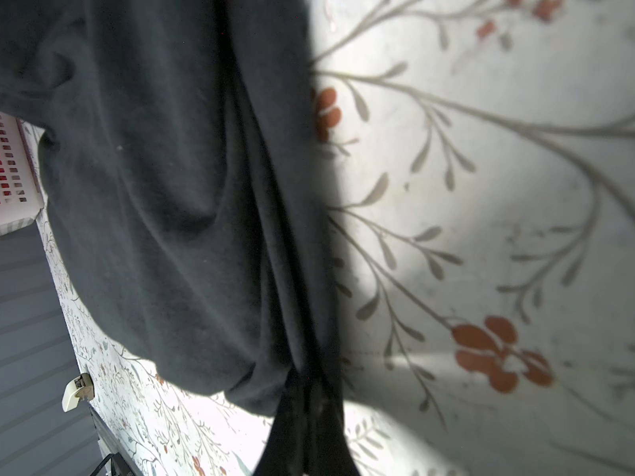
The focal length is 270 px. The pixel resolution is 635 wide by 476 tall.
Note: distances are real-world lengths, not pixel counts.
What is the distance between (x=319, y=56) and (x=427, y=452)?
11.3 cm

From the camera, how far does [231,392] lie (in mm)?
128

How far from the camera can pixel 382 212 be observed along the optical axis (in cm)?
7.5

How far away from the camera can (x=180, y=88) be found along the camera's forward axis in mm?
77

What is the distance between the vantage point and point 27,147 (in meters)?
0.387

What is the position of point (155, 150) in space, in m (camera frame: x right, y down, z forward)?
(-0.057, -0.028, 0.091)

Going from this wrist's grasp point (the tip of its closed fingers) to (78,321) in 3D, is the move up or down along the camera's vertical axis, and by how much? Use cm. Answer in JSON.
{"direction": "down", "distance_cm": 8.0}

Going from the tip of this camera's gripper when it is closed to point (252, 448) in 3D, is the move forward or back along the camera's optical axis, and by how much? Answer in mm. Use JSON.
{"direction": "forward", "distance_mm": 56}

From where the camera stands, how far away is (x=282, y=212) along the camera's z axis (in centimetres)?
8.5

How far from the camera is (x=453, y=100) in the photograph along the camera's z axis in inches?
2.31

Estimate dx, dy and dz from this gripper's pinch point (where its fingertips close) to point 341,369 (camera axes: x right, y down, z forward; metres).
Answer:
(0.012, -0.007, -0.003)

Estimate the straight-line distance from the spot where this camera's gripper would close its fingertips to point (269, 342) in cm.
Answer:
1.9

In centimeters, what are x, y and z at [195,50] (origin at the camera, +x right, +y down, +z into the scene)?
(-3.4, -5.0, 7.3)

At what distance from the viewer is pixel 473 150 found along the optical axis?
0.193 ft

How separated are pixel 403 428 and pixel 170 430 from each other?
0.247m

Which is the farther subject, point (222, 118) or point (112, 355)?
point (112, 355)

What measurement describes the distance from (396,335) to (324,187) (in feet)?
0.155

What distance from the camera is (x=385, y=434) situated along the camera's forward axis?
9.1cm

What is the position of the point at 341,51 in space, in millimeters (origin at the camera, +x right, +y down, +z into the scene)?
(6, -47, 70)

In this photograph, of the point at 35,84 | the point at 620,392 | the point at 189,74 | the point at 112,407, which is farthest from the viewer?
the point at 112,407

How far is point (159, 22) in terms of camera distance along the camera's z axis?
73 mm

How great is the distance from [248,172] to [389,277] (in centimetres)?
5.3

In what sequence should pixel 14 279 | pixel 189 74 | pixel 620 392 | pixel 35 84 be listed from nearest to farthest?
pixel 620 392
pixel 189 74
pixel 35 84
pixel 14 279

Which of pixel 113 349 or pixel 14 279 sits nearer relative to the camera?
pixel 113 349

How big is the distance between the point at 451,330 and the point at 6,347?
2.601ft

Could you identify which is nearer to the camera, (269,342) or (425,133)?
(425,133)

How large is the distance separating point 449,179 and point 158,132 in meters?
0.091
